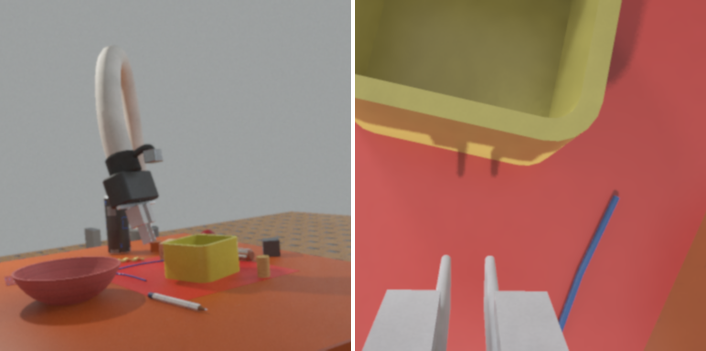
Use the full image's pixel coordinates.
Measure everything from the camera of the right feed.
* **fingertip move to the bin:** Left 0.1 cm, up 7.7 cm and forward 7.9 cm
